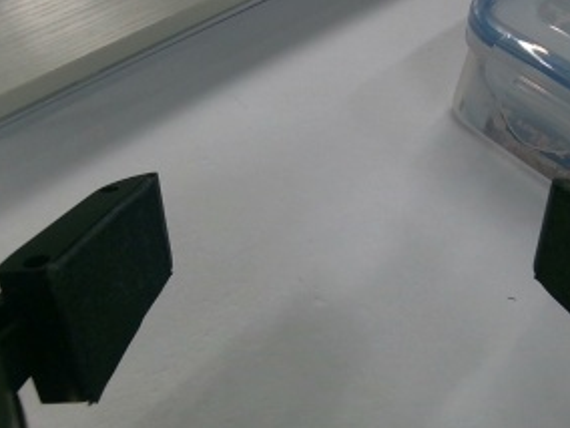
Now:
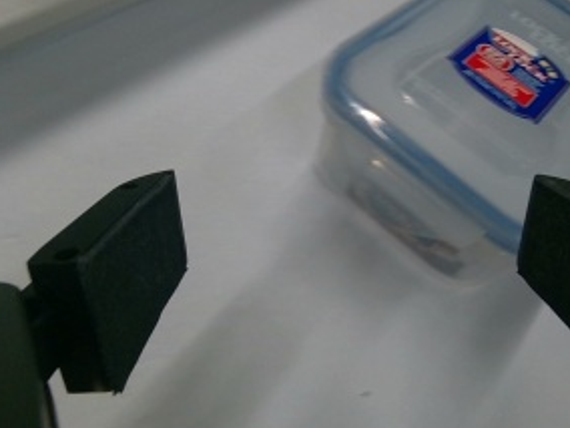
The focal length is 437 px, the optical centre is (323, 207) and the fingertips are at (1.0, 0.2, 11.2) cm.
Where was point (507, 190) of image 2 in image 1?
out of view
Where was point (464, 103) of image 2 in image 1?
out of view
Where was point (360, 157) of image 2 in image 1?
[503, 81]
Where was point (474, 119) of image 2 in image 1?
out of view
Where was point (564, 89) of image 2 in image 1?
out of view
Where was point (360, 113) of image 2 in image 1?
[506, 37]
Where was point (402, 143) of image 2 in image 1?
[549, 59]
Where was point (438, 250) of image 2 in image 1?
out of view
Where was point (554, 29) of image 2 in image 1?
out of view
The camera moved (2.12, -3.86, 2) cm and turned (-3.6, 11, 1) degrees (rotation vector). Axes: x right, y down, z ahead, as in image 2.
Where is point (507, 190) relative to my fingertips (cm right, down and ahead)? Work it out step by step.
Same point in image 1: out of view, so can't triangulate
Depth: about 12.3 cm
Right of the camera = (x - centre x) * depth / focal length = (507 - 323) * 12.3 / 437 = 5.2 cm
Down from the camera = (y - centre y) * depth / focal length = (190 - 207) * 12.3 / 437 = -0.5 cm
Offset = (right, down, depth) - fingertips = (5.2, -0.5, 12.3) - (1.0, 0.2, 11.2) = (4.2, -0.7, 1.1) cm
If I closed now, would that point be between the fingertips? maybe
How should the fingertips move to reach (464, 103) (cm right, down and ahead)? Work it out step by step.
Same point in image 1: out of view, so can't triangulate
Depth: about 13.7 cm
Right of the camera = (x - centre x) * depth / focal length = (464 - 323) * 13.7 / 437 = 4.4 cm
Down from the camera = (y - centre y) * depth / focal length = (103 - 207) * 13.7 / 437 = -3.3 cm
Offset = (right, down, depth) - fingertips = (4.4, -3.3, 13.7) - (1.0, 0.2, 11.2) = (3.4, -3.5, 2.5) cm
If I closed now, would that point be between the fingertips? no
